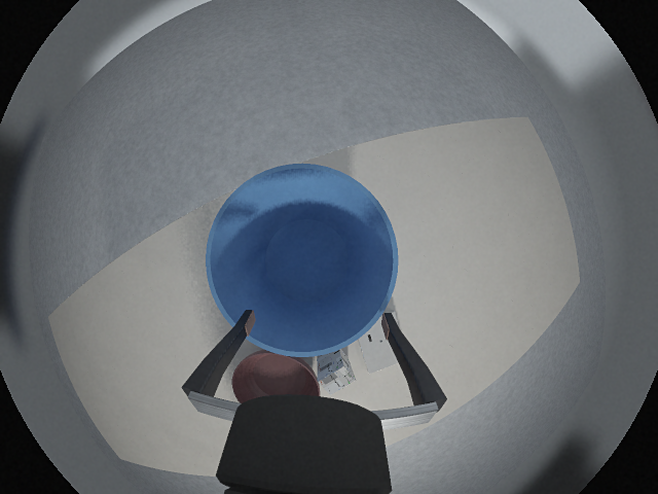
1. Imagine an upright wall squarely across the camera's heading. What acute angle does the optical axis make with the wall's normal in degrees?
85°.
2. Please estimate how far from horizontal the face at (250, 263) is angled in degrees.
82°.
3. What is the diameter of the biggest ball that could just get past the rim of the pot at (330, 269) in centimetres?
16cm.
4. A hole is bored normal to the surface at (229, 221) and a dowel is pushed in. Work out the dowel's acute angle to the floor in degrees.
6°.
